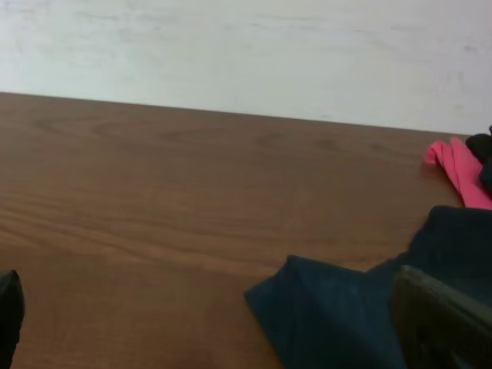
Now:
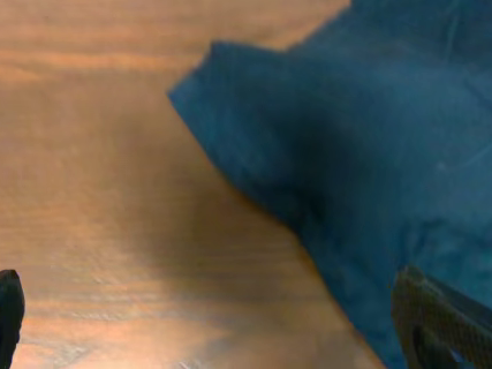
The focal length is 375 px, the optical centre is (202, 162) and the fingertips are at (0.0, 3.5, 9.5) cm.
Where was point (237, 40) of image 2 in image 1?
[312, 259]
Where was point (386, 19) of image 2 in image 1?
[441, 263]
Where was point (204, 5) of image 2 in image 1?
[283, 232]
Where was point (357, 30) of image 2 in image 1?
[417, 268]
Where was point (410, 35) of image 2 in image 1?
[467, 277]
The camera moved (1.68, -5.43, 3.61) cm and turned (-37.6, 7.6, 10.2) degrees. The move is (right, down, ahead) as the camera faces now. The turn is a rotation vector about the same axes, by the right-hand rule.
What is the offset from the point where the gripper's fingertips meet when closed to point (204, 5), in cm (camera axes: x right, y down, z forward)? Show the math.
Match in image 1: (283, 232)
Lens distortion: small
With the camera's turn undone = (283, 232) rotated by (37.6, -7.6, -10.2) degrees = (225, -40)
Parallax in y = -40 - 5 = -45 px
Pixels from centre = -40 - 162 = -202 px
Depth = (focal length * move down - pixels from centre * move ahead) / parallax = (375 * (-5.43) - (-202) * 3.61) / (-45) = (-2036.25 - (-729.22)) / (-45) = -1307.03 / (-45) = 29.0 cm
Right of the camera = (x - centre x) * depth / focal length = (204 - 202) * 29.0 / 375 = 0.2 cm
Down from the camera = (y - centre y) * depth / focal length = (5 - 162) * 29.0 / 375 = -12.1 cm
From the fingertips = (right, down, depth) - fingertips = (0.2, -12.1, 29.0) - (0.0, 3.5, 9.5) = (0.2, -15.6, 19.5) cm
Between the fingers? no
